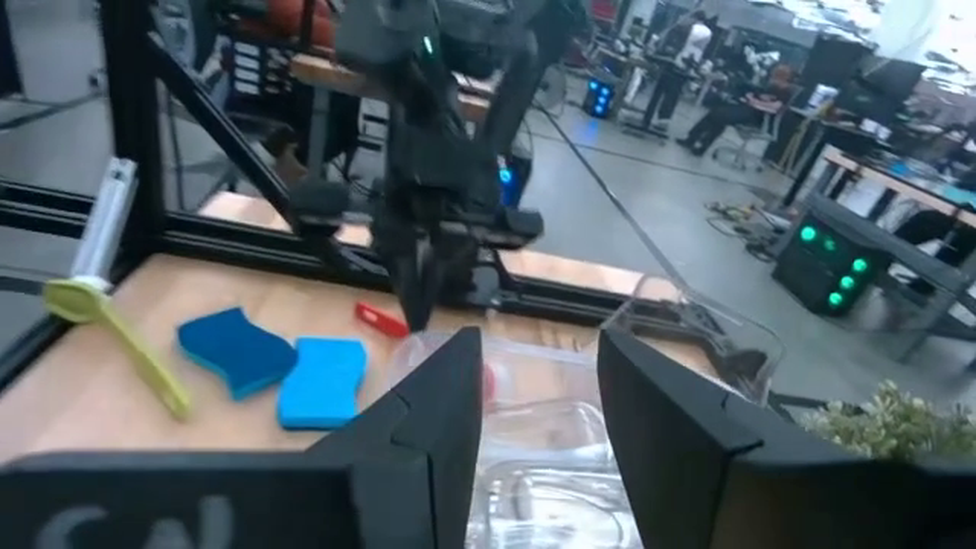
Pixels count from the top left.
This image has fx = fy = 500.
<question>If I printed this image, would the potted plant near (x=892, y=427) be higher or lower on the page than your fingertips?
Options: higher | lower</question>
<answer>lower</answer>
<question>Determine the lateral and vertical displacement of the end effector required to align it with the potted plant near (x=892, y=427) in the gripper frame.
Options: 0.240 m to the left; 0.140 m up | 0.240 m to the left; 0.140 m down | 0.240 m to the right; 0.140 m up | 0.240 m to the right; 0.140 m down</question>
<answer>0.240 m to the right; 0.140 m down</answer>
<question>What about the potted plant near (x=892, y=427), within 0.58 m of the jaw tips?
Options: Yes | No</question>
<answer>Yes</answer>
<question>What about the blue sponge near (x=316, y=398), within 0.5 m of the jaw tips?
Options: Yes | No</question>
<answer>Yes</answer>
